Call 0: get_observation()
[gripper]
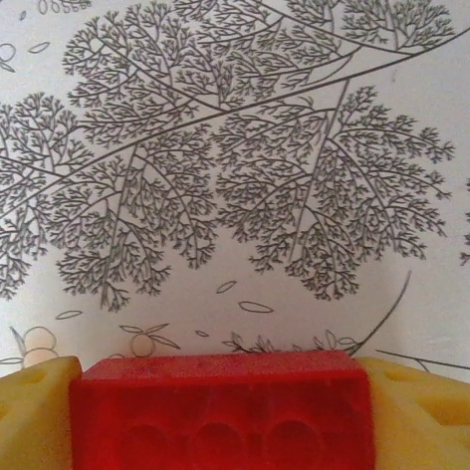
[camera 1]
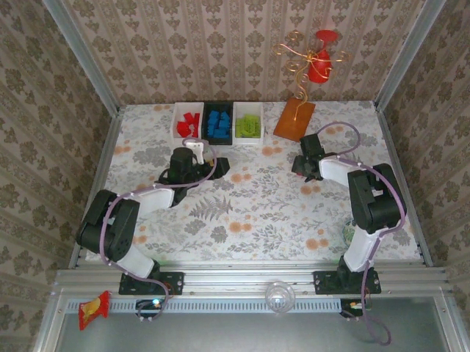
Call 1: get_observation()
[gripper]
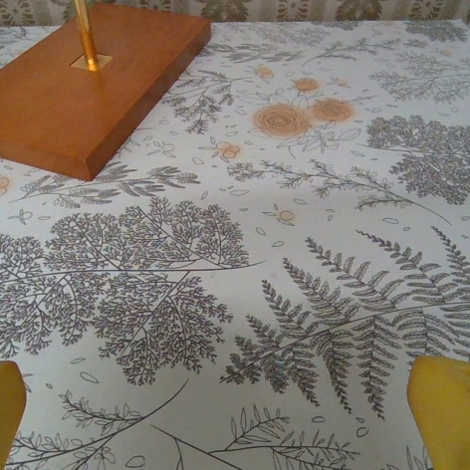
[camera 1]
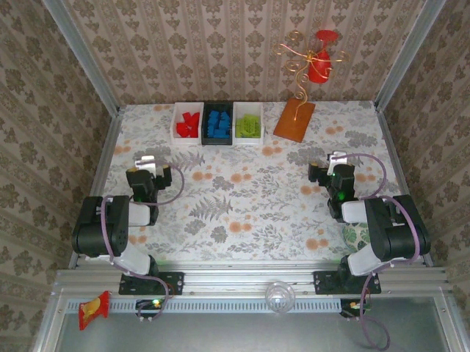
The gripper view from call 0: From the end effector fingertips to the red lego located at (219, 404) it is 10 mm.
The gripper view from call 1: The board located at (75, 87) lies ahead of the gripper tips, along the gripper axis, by 227 mm.
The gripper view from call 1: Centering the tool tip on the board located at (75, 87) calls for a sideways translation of 98 mm left.
